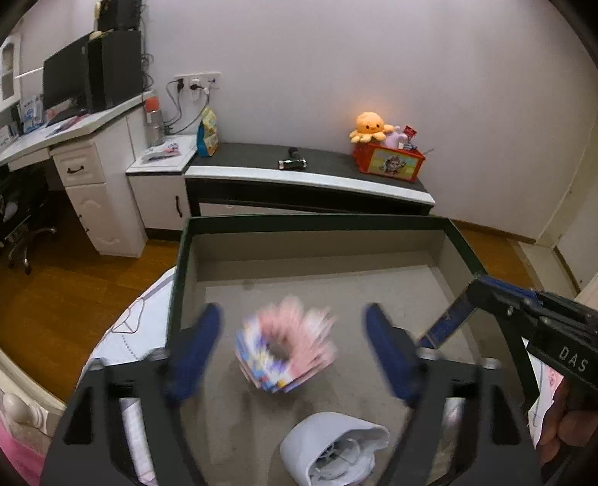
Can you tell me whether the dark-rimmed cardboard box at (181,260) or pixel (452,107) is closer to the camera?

dark-rimmed cardboard box at (181,260)

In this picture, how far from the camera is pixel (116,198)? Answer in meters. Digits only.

0.779

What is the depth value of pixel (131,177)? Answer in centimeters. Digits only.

82.9

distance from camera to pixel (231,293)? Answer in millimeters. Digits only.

195

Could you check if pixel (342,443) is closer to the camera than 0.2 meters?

Yep.

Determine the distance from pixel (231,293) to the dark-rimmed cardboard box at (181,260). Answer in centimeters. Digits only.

5.9

